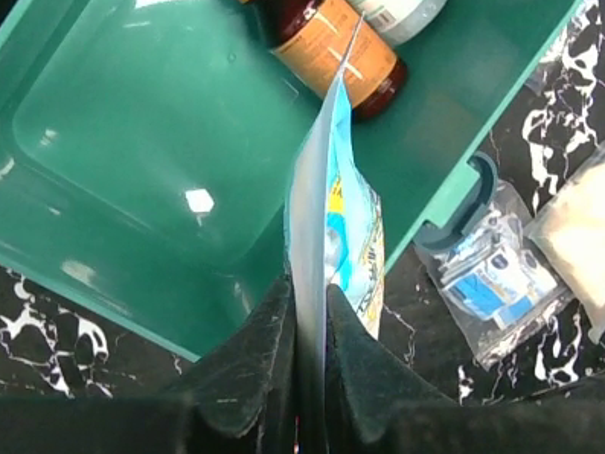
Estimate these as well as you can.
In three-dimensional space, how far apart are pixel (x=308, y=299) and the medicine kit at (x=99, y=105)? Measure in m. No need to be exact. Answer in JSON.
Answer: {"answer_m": 0.22}
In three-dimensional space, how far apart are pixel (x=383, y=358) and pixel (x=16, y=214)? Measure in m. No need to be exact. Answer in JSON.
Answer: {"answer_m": 0.20}
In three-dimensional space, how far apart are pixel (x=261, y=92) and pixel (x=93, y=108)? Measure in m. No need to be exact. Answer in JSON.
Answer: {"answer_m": 0.09}
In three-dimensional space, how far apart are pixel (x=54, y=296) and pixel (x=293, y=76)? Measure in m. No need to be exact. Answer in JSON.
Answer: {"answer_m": 0.18}
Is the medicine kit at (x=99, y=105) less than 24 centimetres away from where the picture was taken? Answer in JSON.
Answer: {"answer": false}
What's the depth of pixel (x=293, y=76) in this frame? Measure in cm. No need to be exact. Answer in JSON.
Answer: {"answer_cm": 32}
